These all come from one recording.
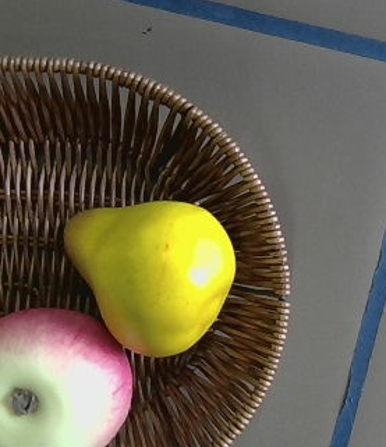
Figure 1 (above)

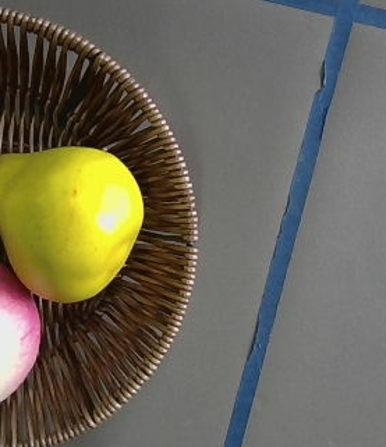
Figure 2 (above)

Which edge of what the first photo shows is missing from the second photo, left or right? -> Left
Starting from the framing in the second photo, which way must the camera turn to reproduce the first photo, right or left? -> Left
